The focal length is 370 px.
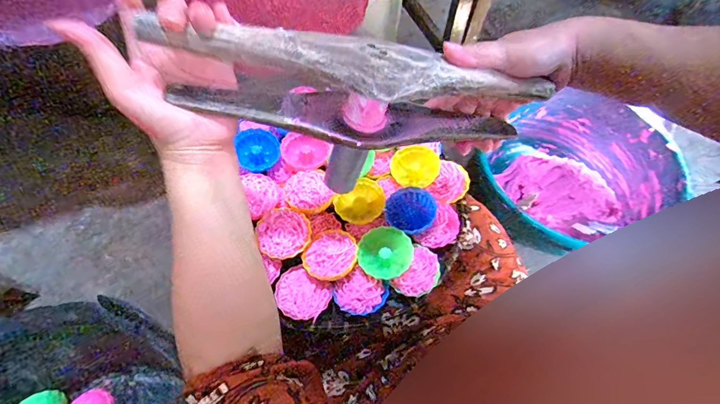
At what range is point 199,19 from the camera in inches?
9.52

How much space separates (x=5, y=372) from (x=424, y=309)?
571 mm

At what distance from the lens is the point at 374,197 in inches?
17.76

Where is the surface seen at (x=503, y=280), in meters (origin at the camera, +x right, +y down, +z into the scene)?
(0.224, 0.123, 0.574)

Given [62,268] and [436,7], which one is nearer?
[62,268]

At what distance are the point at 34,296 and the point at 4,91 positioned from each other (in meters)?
0.434

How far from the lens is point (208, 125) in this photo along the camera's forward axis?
0.281 m

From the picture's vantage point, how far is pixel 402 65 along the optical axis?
0.270 meters

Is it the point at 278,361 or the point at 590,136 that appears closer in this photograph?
the point at 278,361

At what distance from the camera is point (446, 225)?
17.64 inches

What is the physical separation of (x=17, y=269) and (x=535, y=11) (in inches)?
78.54

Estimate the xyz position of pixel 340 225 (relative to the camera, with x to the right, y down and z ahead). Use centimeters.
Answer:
(-2.4, 2.9, 45.1)

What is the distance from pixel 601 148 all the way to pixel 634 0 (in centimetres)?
70.2

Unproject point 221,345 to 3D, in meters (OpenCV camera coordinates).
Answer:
(-0.102, 0.106, 0.270)

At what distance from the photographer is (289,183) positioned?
44.2 centimetres

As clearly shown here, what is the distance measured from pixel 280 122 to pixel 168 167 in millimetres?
92

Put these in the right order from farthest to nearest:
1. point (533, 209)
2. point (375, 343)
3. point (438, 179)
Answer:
1. point (533, 209)
2. point (375, 343)
3. point (438, 179)

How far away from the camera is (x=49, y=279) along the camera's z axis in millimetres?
821

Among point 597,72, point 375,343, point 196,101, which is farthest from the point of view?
point 375,343

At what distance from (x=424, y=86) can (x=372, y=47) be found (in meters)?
0.049

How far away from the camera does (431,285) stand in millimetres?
412

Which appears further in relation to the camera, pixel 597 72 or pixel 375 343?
pixel 375 343

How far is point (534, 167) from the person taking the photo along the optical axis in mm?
909
